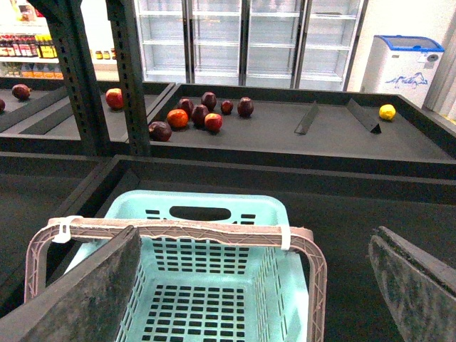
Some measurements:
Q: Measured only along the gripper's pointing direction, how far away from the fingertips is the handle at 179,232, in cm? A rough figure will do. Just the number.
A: 14
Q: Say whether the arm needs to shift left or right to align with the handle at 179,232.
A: left
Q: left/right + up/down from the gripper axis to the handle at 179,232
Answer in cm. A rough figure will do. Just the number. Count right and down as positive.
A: [-6, 12]
